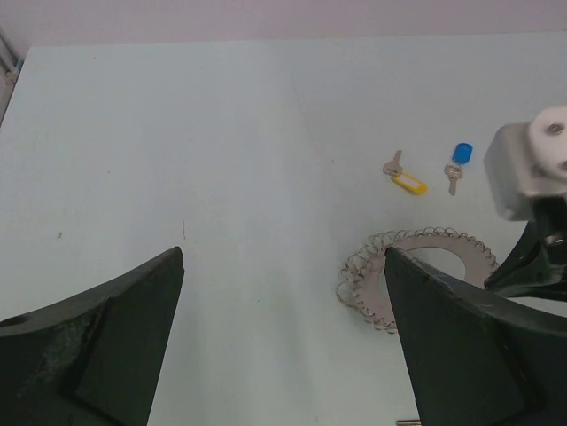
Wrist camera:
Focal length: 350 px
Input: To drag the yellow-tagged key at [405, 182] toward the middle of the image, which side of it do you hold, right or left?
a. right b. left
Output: b. left
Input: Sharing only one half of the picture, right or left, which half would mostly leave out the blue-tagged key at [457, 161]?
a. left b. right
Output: a. left
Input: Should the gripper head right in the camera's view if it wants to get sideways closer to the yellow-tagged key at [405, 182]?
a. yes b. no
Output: a. yes
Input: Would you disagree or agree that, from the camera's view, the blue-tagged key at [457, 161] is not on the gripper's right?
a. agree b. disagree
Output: b. disagree
